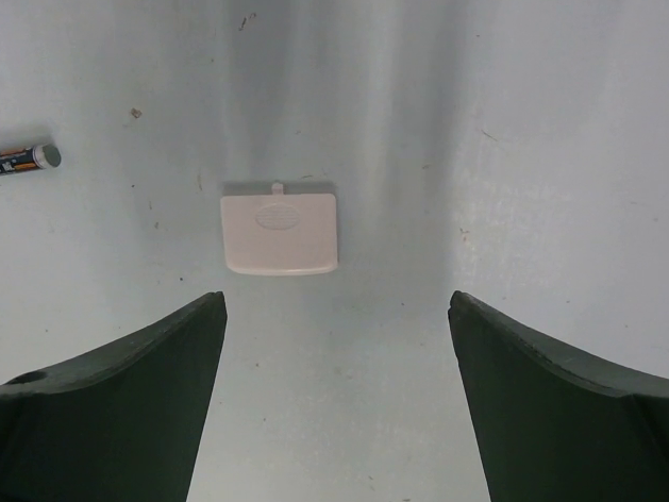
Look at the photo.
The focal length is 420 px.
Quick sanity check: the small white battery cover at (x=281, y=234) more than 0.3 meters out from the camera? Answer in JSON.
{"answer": false}
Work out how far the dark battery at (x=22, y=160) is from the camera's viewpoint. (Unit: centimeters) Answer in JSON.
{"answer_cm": 17.1}
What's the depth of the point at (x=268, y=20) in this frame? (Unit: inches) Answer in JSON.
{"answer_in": 6.1}
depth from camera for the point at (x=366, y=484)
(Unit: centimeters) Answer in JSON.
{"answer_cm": 22.4}
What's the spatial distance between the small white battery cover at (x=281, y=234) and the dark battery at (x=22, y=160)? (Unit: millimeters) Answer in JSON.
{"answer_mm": 110}
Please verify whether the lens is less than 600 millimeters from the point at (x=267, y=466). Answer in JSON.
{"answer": true}
